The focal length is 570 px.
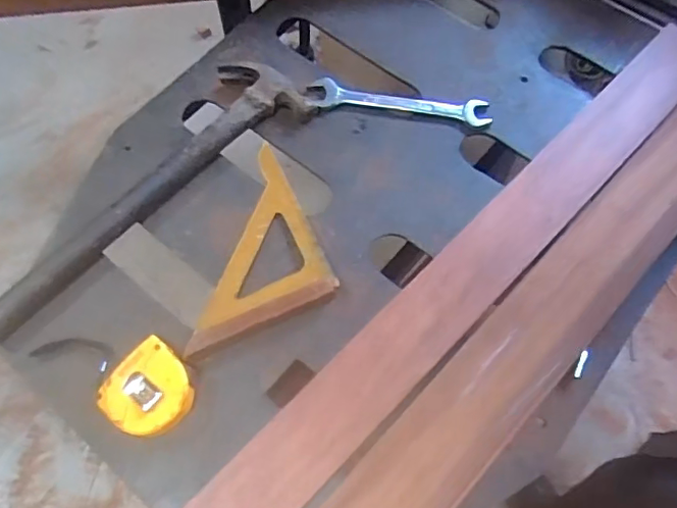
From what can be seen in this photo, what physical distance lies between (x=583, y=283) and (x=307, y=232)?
240mm

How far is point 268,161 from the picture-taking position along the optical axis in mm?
564

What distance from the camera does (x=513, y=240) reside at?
1.597 feet

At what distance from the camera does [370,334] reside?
1.489ft

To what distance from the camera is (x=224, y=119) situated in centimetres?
55.8

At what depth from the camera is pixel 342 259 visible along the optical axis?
518mm

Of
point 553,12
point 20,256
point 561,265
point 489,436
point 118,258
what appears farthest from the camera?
point 20,256

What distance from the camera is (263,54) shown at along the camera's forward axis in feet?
2.01

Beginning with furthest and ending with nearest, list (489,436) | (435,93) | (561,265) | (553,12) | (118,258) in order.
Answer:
1. (553,12)
2. (435,93)
3. (118,258)
4. (561,265)
5. (489,436)

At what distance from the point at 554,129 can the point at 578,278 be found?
18.1 cm

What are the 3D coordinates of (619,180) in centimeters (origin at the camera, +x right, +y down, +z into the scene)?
(24.8, -6.5, 50.1)

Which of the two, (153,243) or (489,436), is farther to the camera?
(153,243)

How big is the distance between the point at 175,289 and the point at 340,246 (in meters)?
0.15

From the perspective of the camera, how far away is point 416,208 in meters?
0.55

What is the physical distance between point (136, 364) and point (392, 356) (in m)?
0.21

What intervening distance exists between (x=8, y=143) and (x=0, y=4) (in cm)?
106.7

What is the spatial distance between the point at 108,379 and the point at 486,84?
466 mm

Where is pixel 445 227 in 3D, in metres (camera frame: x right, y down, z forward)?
(0.101, -0.025, 0.536)

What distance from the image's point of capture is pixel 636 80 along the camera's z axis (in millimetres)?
551

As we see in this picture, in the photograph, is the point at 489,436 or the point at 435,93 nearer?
the point at 489,436

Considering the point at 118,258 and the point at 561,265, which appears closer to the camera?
the point at 561,265

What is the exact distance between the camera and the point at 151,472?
1.496 feet

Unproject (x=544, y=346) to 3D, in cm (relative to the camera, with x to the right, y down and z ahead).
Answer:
(15.7, 7.0, 43.0)
